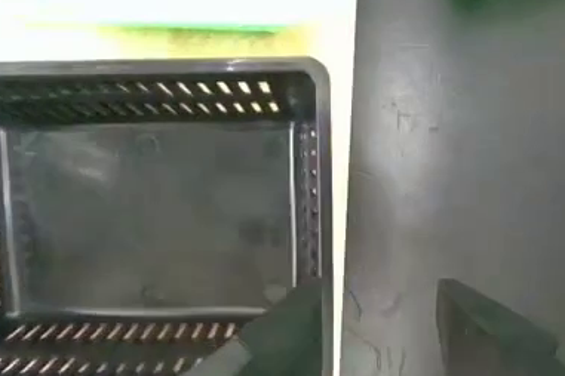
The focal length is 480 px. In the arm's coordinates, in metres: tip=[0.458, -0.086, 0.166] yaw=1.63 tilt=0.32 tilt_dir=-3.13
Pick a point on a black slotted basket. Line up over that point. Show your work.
Black slotted basket: at (98, 193)
Where the gripper would land: (354, 241)
Error right in the picture ~ -0.122 m
Error up in the picture ~ 0.026 m
Picture right, in the arm's axes = (cos(yaw), sin(yaw)) = (cos(1.63), sin(1.63)) = (-0.059, 0.998)
Picture up, in the arm's axes = (-sin(yaw), cos(yaw)) = (-0.998, -0.059)
Move = error right * picture right + error up * picture up = -0.122 * (-0.059, 0.998) + 0.026 * (-0.998, -0.059) = (-0.019, -0.123) m
Goal = tip + move = (0.458, -0.086) + (-0.019, -0.123) = (0.439, -0.209) m
Distance to move = sqrt((-0.019)**2 + (-0.123)**2) = 0.124 m
Already lined up (within 0.02 m)? 0.124 >= 0.02, so no
